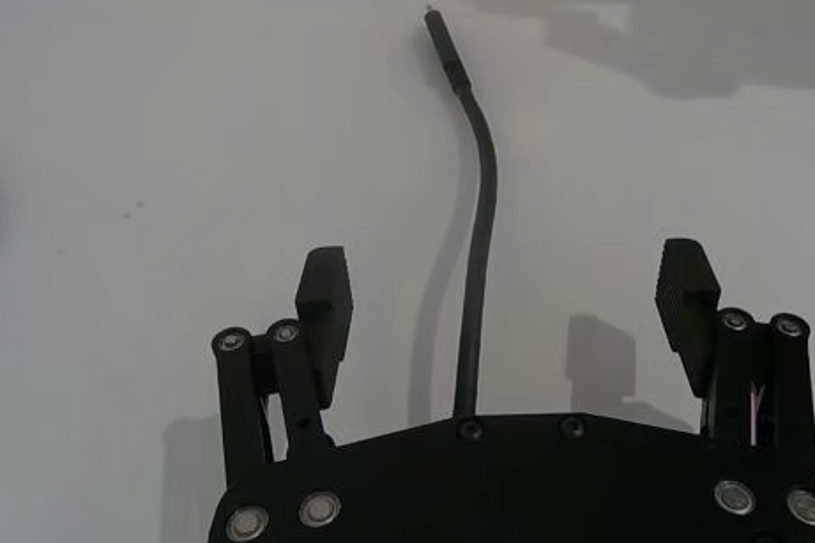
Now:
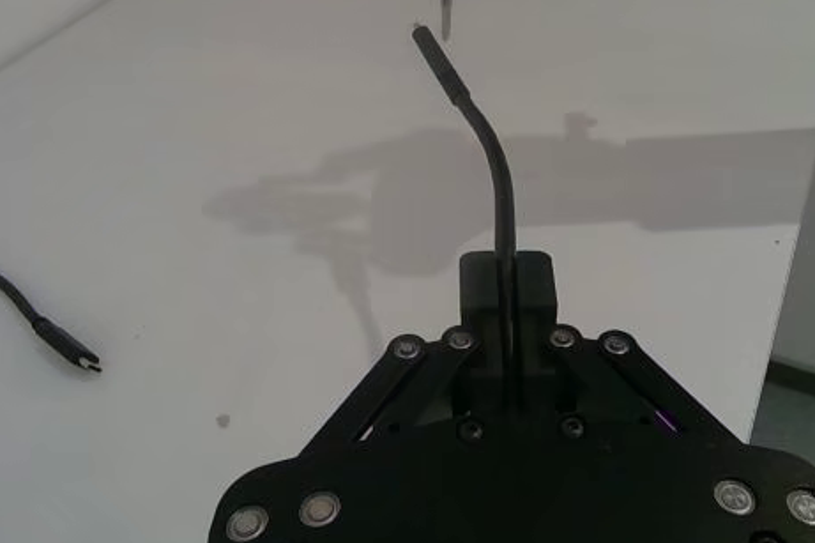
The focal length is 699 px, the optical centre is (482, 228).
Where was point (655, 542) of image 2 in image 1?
on the gripper
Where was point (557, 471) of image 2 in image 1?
on the gripper
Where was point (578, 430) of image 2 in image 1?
on the gripper
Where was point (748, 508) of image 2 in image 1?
on the gripper
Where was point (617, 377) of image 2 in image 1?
on the gripper
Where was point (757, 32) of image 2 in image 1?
out of view
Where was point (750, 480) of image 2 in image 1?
on the gripper
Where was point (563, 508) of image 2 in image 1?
on the gripper
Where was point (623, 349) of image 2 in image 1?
on the gripper
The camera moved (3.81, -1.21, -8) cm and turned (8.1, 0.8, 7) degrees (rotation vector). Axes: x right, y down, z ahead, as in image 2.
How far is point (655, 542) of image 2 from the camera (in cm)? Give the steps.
Match in image 1: it moves with the camera, so can't triangulate
Depth: about 9.4 cm
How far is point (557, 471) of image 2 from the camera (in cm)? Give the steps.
Match in image 1: it moves with the camera, so can't triangulate
Depth: about 10.5 cm
